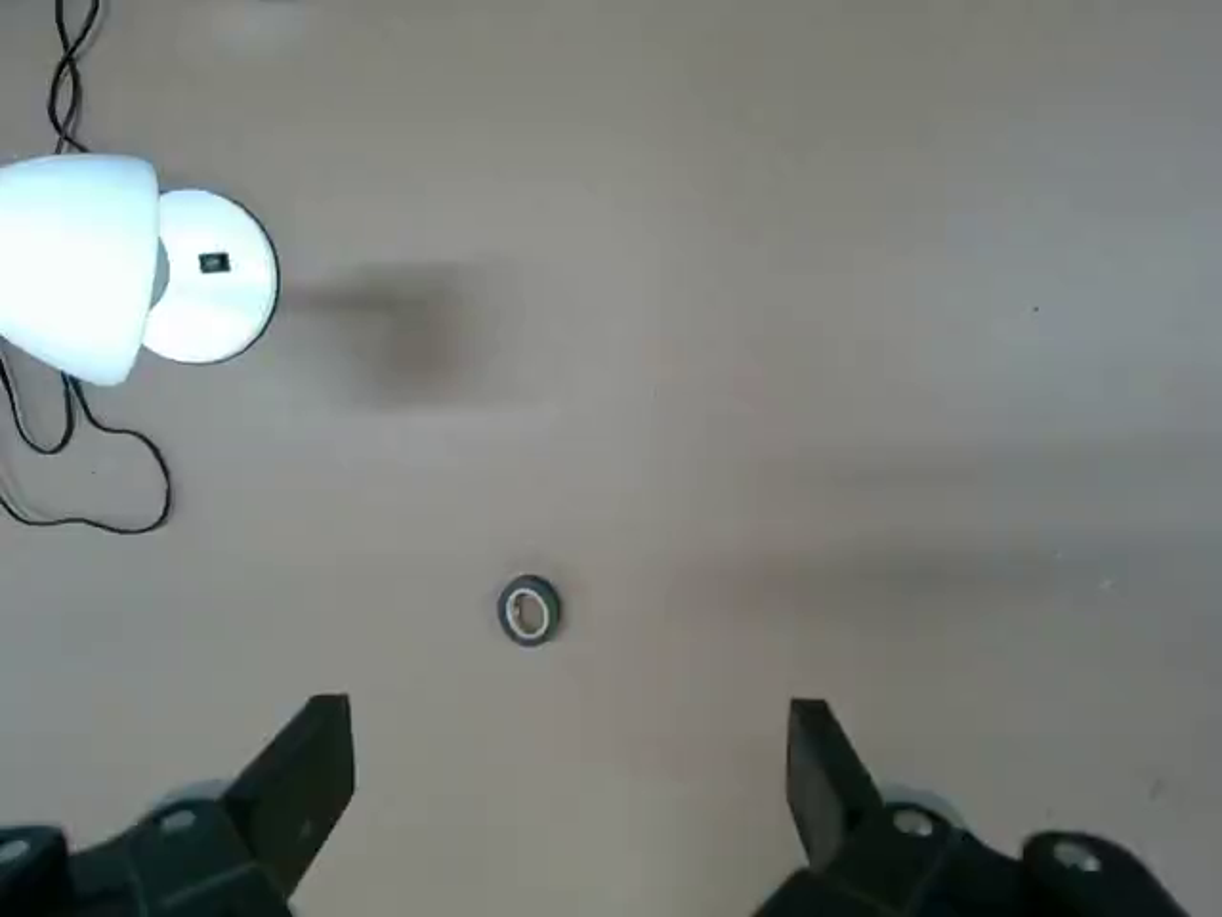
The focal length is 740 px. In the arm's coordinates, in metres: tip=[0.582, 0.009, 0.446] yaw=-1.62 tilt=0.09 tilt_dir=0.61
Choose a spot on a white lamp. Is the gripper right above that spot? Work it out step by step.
White lamp: at (117, 266)
Going straight down, the gripper lands at: (644, 500)
Gap right in the image ≈ -0.225 m
Gap up in the image ≈ 0.132 m
Image right, in the arm's axes = (cos(yaw), sin(yaw)) = (cos(-1.62), sin(-1.62)) = (-0.049, -0.999)
Image up, in the arm's axes = (-sin(yaw), cos(yaw)) = (0.999, -0.049)
Move = gap right × image right + gap up × image up = -0.225 × (-0.049, -0.999) + 0.132 × (0.999, -0.049) = (0.143, 0.218) m
New position = tip + move = (0.582, 0.009) + (0.143, 0.218) = (0.725, 0.227) m
Distance to move = √(0.143² + 0.218²) = 0.261 m
Lined up (within 0.02 m)? 0.261 ≥ 0.02, so no
